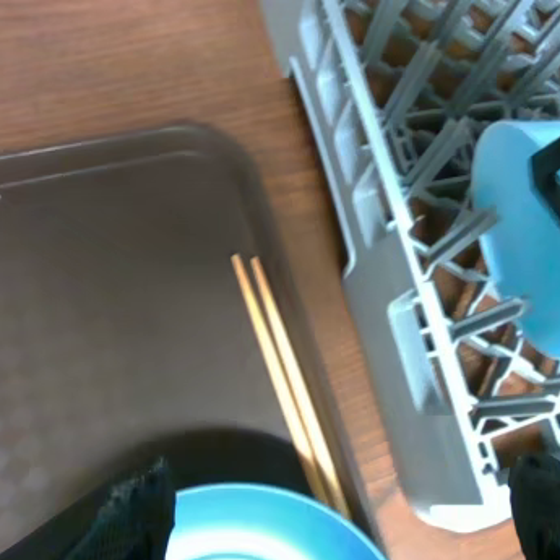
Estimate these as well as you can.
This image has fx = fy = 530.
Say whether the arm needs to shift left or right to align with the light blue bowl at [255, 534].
left

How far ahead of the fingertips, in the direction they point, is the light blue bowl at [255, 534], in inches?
approximately 5.0 in

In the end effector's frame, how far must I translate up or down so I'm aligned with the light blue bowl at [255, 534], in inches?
down: 6.8 in

